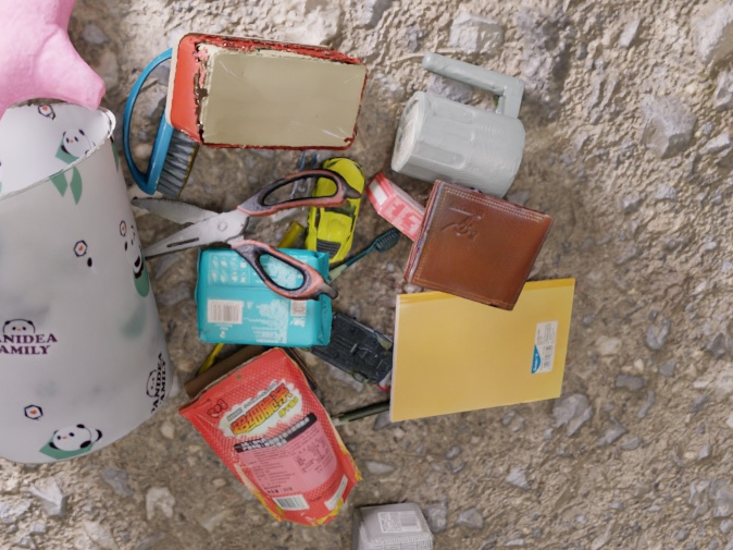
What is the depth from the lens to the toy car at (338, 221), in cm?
97.6
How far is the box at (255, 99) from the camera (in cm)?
86.5
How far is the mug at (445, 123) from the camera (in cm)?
94.6
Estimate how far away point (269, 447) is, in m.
0.99
